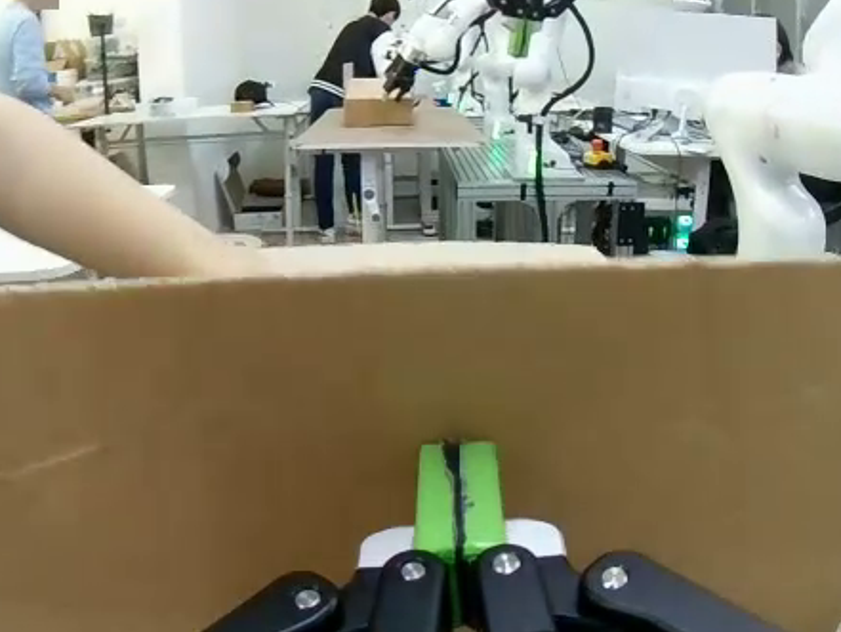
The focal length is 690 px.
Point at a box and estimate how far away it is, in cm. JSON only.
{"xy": [369, 109], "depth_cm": 240.5}
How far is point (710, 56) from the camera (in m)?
2.05
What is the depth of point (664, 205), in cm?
233.9
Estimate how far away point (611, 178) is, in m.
2.22
